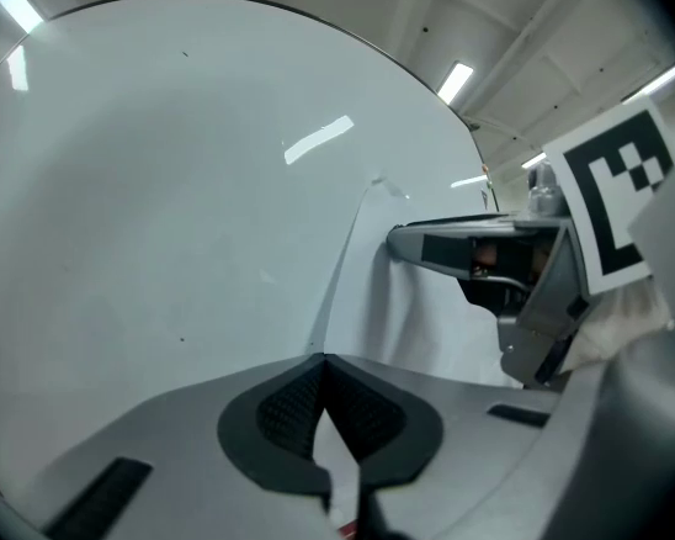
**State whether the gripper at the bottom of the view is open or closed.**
The gripper is closed, with its fingertips touching.

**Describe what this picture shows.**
A wrist-camera view shows a gripper with black finger pads over a glossy white surface, with another grey gripper bearing a black-and-white square marker on the right and ceiling lights above.

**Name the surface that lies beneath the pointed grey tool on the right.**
a glossy white surface

**If I'm looking through this camera, how far away is the paper located at (423, 318)?**
~0.197 m.

